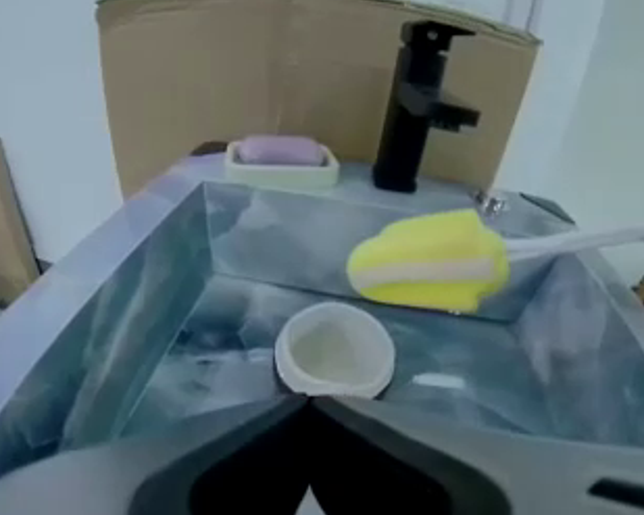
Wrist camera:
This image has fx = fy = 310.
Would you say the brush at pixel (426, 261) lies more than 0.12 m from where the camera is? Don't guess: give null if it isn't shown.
yes

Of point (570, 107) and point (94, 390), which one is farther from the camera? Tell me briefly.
I think point (570, 107).

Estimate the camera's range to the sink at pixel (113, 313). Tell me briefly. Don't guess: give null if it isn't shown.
I'd estimate 0.193 m.

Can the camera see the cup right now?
yes

